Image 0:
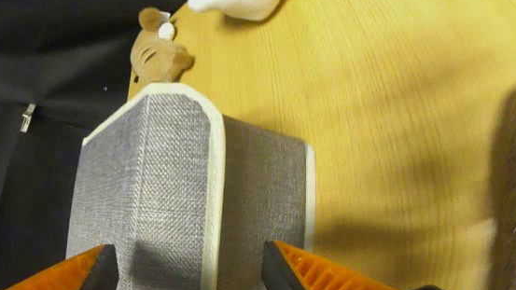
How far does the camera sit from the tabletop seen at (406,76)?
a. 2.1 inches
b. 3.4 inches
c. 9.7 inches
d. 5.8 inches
c
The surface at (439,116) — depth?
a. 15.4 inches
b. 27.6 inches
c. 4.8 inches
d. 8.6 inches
d
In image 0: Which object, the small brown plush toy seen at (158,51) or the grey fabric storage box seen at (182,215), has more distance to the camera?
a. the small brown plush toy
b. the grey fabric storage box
a
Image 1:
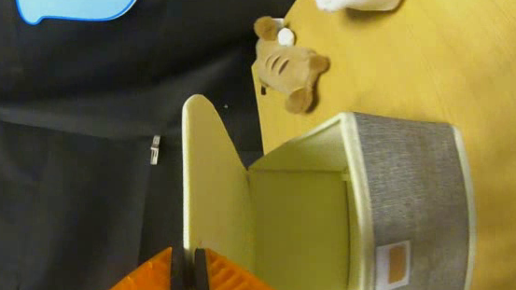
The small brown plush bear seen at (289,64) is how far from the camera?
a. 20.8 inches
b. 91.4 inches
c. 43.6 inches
a
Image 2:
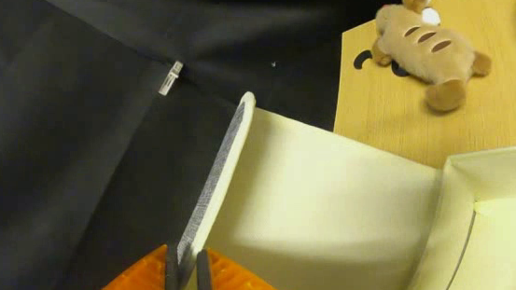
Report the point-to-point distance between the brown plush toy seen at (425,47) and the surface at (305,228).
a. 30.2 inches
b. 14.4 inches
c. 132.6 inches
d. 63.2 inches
b
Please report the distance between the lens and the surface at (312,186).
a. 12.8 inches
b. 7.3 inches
b
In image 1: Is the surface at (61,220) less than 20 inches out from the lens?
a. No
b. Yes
a
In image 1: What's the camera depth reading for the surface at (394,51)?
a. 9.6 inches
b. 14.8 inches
b
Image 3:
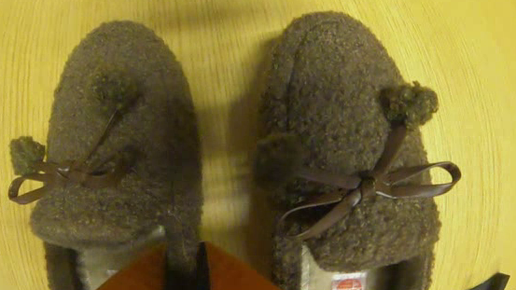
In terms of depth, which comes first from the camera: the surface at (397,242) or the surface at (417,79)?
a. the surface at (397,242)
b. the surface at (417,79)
a
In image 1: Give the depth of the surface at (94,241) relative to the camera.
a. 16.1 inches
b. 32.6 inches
b
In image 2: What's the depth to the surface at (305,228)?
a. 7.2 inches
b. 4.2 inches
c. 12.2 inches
a
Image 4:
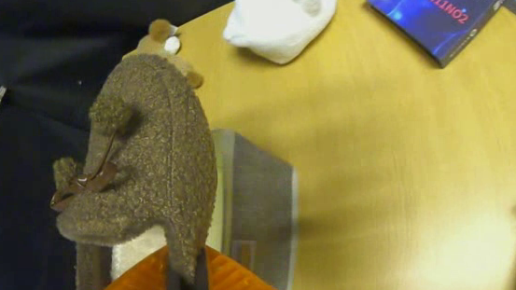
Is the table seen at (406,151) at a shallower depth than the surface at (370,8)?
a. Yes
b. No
a
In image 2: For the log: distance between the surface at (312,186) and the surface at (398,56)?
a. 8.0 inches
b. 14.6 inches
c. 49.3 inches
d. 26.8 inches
b
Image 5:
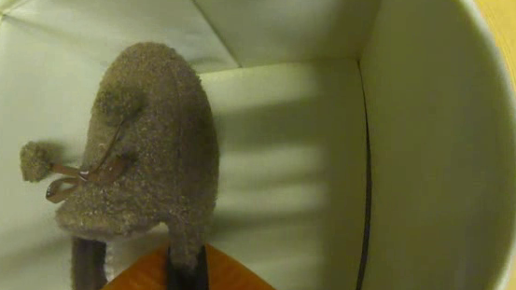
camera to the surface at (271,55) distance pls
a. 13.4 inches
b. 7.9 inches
b
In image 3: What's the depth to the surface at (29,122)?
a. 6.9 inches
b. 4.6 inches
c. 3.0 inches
a
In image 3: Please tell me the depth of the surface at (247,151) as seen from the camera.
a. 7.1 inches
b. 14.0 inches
a
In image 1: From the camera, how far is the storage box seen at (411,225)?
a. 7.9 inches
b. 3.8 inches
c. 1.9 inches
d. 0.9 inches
a
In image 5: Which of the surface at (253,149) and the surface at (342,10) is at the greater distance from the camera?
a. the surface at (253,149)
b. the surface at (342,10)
a
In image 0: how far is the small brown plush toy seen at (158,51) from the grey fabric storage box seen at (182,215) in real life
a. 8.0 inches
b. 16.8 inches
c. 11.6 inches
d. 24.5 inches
b
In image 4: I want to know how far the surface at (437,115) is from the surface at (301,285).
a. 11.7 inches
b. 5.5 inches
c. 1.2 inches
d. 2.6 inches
a
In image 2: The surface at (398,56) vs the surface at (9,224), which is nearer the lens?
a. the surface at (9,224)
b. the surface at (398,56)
b
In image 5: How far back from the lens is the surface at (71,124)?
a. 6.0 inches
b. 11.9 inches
a
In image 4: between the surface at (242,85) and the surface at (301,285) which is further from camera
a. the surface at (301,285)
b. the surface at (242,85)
b
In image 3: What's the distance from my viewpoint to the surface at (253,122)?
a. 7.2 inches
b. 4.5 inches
a
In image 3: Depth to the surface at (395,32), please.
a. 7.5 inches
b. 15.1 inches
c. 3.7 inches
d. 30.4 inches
a
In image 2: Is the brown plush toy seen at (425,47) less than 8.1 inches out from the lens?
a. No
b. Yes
a
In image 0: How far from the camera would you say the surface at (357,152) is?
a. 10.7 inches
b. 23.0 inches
a
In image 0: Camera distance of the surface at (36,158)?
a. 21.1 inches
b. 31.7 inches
b
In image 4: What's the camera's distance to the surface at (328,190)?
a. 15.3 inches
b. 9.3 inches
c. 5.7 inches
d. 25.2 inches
a
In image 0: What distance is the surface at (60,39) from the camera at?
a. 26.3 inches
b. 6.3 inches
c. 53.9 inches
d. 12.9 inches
a
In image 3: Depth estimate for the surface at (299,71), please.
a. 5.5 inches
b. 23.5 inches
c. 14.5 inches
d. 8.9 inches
a
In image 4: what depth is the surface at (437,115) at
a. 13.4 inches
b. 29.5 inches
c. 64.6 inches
a
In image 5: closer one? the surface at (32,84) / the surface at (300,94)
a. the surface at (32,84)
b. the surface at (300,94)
a
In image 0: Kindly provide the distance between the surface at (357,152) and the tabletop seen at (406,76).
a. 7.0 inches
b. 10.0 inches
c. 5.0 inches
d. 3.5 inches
d
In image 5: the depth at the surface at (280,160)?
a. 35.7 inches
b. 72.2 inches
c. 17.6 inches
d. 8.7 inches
d
